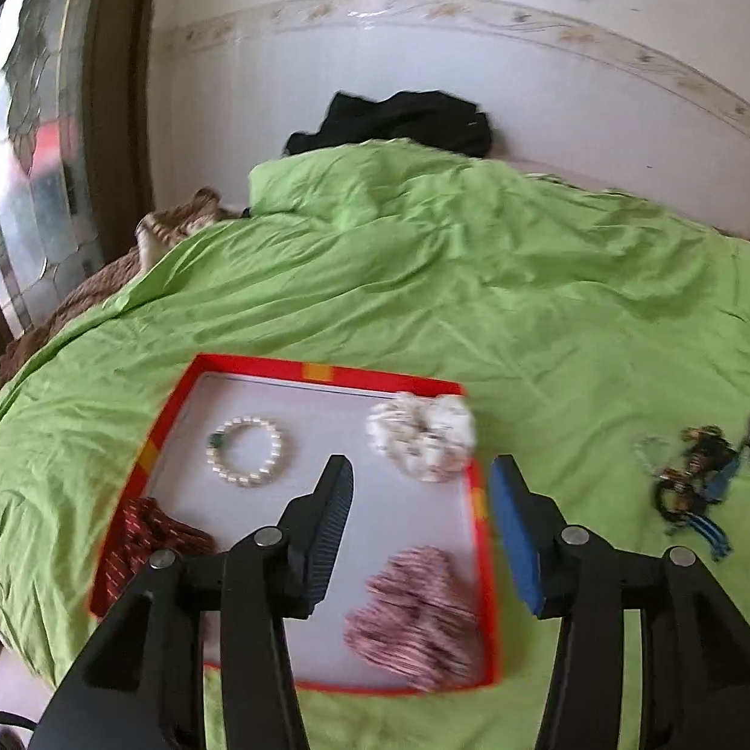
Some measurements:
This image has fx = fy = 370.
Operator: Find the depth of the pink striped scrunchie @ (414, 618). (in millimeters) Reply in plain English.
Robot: The camera sees the pink striped scrunchie @ (414, 618) at a depth of 184 mm.
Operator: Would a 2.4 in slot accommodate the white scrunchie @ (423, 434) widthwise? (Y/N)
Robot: N
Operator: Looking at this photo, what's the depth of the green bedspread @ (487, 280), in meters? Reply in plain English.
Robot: Looking through the camera, the green bedspread @ (487, 280) is about 0.566 m away.
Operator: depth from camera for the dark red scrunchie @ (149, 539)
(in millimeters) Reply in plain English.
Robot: The estimated depth of the dark red scrunchie @ (149, 539) from the camera is 174 mm.
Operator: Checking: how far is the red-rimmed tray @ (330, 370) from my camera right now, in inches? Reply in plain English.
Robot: The range from the camera to the red-rimmed tray @ (330, 370) is 13.4 in.
